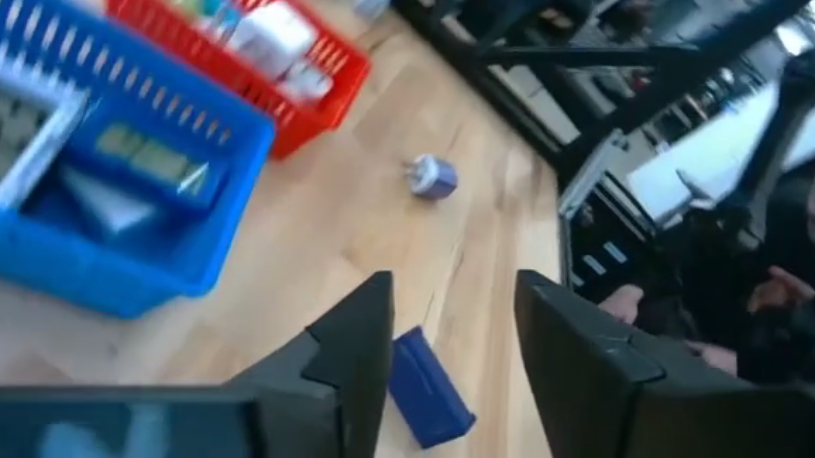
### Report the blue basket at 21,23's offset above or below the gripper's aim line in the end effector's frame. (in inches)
up: 2.5

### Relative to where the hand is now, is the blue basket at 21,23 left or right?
left

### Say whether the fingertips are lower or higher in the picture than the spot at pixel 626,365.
higher

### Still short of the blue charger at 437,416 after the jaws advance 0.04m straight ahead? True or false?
true

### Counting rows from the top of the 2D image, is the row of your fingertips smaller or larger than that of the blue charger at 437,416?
smaller

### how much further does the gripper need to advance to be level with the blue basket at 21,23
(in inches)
4.6

